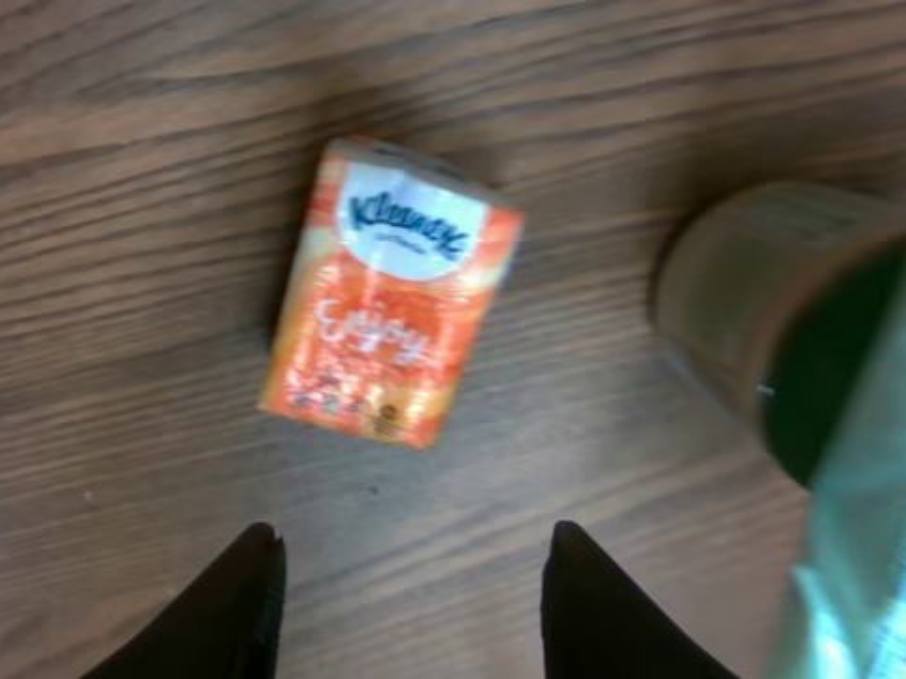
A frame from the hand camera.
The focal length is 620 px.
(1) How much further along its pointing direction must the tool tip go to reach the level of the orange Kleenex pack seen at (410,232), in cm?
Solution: The axial distance from the jaws to the orange Kleenex pack seen at (410,232) is 7.4 cm.
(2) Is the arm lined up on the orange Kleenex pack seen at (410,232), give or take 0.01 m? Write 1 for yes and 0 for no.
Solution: 0
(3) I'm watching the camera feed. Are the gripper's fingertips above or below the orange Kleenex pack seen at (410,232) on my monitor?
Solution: The gripper's fingertips appear below the orange Kleenex pack seen at (410,232) in the photo.
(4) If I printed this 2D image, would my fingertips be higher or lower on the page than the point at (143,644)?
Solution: In the 2D image, the fingertips appear higher than the point at (143,644).
